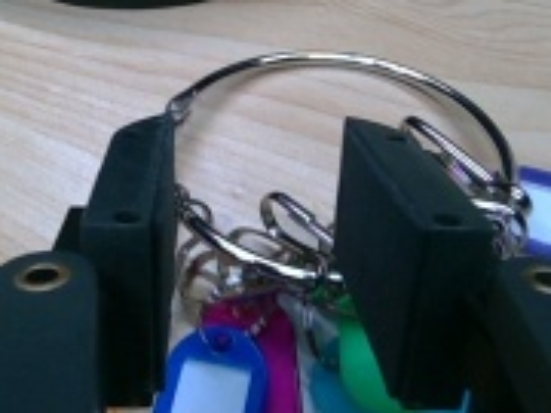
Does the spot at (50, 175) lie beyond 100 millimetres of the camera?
yes

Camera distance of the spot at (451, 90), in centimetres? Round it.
19 centimetres, roughly.

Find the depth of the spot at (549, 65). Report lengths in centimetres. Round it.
The spot at (549, 65) sits about 20 centimetres away.

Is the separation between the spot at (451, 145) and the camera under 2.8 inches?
no

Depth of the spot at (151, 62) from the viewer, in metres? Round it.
It's 0.19 metres away.

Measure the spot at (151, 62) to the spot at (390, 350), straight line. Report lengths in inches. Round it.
The distance is about 5 inches.

